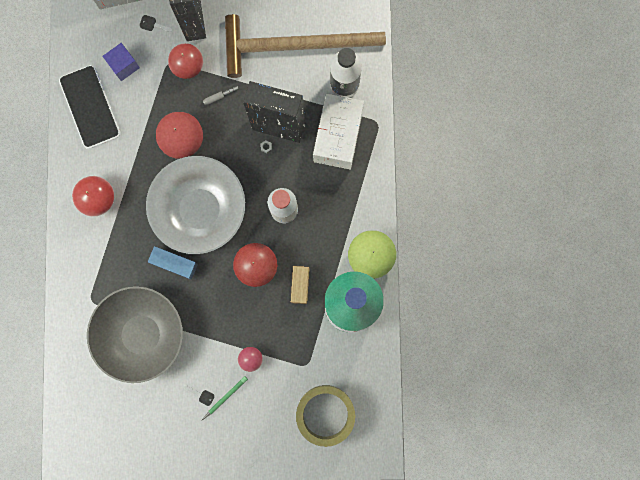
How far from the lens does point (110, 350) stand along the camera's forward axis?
1.502m

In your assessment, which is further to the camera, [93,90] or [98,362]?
[93,90]

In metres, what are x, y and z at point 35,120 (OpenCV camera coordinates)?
(-0.831, -0.349, 2.535)

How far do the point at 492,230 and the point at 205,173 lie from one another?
46.58 inches

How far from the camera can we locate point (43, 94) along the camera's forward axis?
8.346 feet

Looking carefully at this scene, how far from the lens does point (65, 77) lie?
61.75 inches

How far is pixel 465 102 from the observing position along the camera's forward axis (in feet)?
8.308

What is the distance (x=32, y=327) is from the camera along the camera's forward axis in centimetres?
246.2

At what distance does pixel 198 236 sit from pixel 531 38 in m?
1.446

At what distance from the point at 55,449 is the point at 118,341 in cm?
21.3

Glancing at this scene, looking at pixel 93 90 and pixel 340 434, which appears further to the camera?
pixel 93 90

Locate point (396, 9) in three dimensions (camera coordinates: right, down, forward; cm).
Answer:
(22.6, -68.2, 256.7)

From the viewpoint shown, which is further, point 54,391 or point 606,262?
point 606,262

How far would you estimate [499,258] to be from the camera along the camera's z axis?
8.126 ft

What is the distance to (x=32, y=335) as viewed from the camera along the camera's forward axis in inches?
96.83

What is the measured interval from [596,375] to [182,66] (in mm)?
1529

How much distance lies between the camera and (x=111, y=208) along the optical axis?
154.8cm
